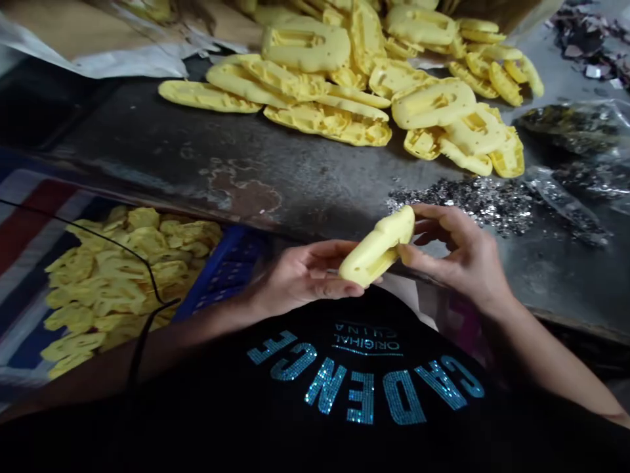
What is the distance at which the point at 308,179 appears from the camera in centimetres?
30.5

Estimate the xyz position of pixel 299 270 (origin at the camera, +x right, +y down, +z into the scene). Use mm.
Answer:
(-13, 40, 198)

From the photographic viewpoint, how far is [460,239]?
0.167 metres

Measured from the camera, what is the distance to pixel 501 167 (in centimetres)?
31.2

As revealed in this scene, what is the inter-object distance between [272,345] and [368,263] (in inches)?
4.61

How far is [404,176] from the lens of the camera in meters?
0.313

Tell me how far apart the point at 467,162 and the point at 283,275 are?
1.140ft

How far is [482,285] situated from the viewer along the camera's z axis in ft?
0.537

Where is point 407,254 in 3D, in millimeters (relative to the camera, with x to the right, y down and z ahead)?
(85, 22, 184)

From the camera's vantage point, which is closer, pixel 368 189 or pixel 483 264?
pixel 483 264

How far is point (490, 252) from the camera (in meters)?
0.157

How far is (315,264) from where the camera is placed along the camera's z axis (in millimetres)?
222

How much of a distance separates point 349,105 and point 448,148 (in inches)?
6.50

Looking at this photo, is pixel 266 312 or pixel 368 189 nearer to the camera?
pixel 266 312

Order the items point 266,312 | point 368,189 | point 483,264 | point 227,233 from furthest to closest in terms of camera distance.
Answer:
1. point 227,233
2. point 368,189
3. point 266,312
4. point 483,264

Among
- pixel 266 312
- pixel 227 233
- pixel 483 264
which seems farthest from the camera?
pixel 227 233

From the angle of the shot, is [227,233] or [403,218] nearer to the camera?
[403,218]

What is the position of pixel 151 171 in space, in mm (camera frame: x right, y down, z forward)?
(-196, -106, 301)

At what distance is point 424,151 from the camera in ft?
0.985

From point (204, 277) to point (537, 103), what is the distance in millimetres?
901

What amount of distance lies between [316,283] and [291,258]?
40mm

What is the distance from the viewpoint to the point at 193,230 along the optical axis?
2.518 ft

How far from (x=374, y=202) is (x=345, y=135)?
0.146 m
